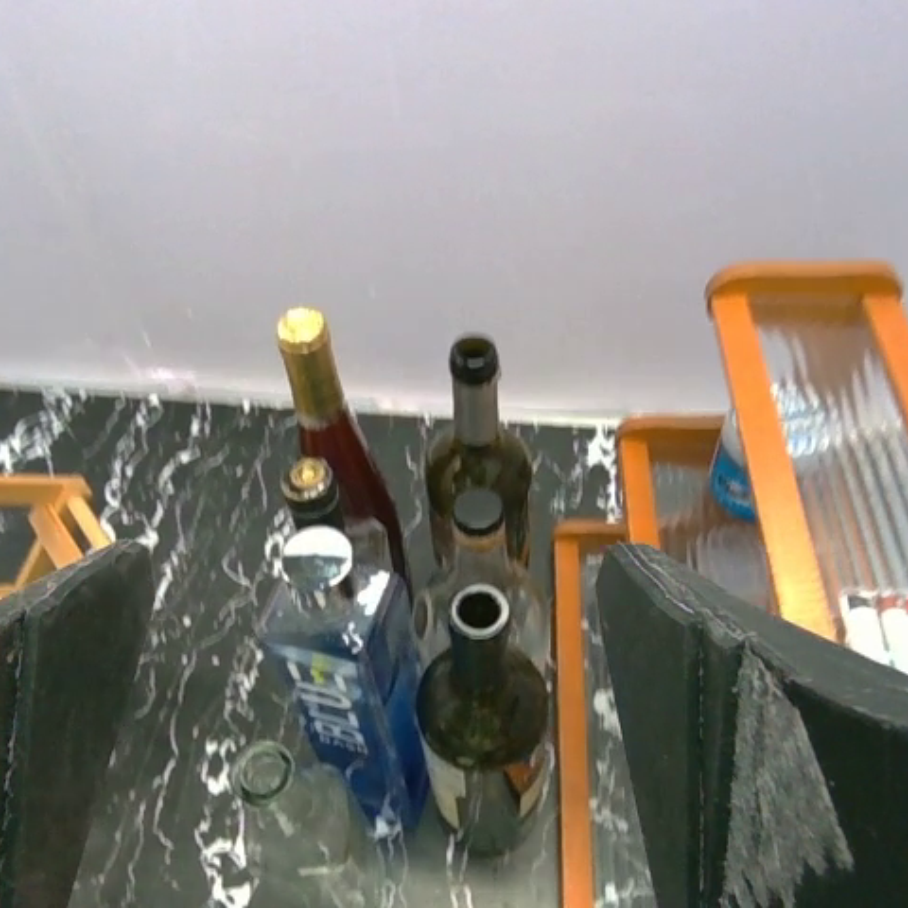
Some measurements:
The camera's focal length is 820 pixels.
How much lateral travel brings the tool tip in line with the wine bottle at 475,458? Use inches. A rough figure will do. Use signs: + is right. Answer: +2
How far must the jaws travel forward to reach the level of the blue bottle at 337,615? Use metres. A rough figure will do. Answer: 0.11
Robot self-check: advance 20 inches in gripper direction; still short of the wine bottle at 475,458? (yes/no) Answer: No
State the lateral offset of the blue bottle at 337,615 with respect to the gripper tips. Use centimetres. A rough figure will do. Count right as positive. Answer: -3
